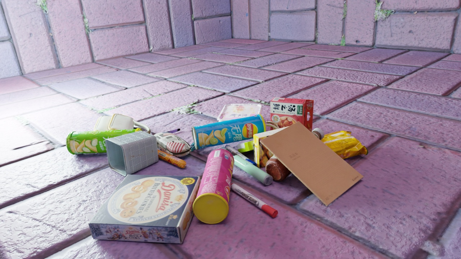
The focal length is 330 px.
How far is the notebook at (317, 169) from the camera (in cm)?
78.1
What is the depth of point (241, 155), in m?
0.909
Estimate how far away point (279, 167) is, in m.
0.811
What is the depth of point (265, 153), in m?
0.864
